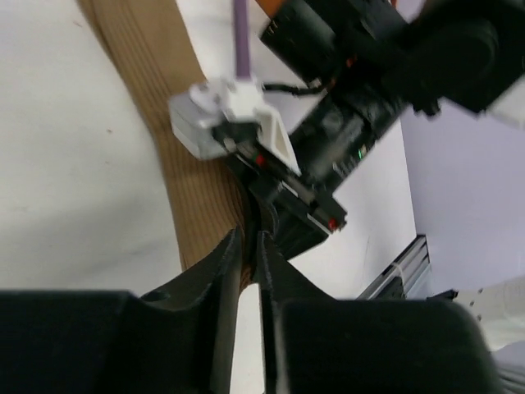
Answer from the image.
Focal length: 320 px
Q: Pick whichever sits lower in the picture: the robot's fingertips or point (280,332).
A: Point (280,332).
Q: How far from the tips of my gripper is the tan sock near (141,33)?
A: 19cm.
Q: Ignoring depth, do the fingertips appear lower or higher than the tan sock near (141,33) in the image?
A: Lower.
